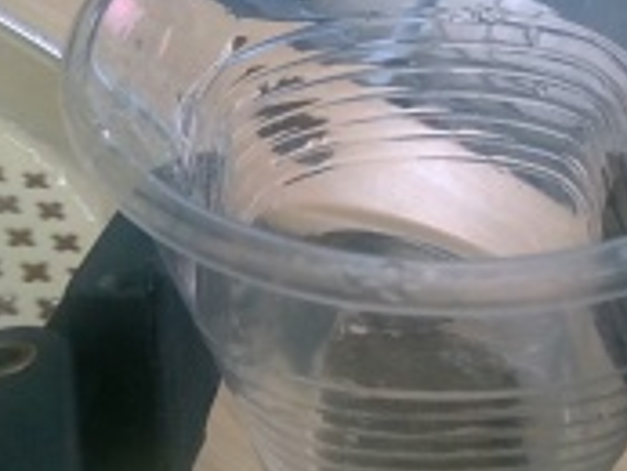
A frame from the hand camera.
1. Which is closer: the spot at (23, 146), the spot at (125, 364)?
Should be the spot at (125, 364).
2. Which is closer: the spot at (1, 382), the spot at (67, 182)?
Should be the spot at (1, 382).
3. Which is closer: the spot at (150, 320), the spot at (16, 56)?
Should be the spot at (150, 320).
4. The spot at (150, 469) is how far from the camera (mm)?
The camera is 80 mm from the spot at (150, 469).
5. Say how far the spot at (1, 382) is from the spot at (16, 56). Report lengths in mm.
Somewhere around 174 mm.
